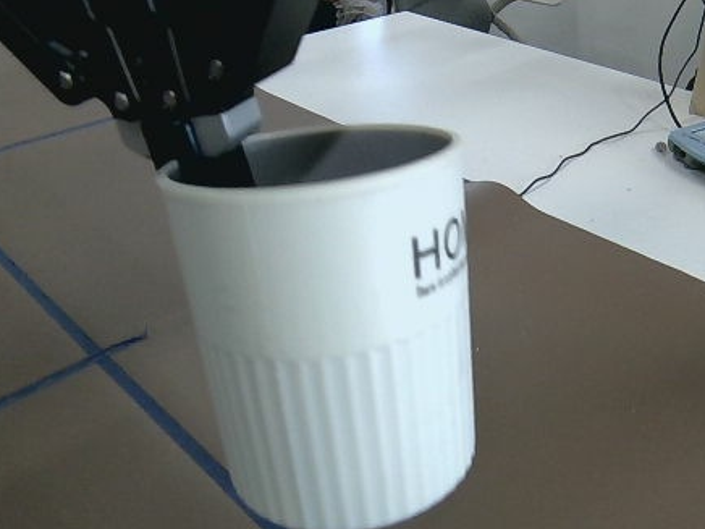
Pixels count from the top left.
> How far back from the lens is point (384,29)?
~1578 mm
> point (616,327) further than 400 mm from cam
Answer yes or no.
yes
> How far does the camera sit from point (57,474)?
~455 mm
> what depth is point (37,181) at
~795 mm
> Would point (639,520) be more than 800 mm from the camera in this shot? Answer yes or no.
no
> Estimate the true distance between point (37,181) and point (384,29).
~964 mm
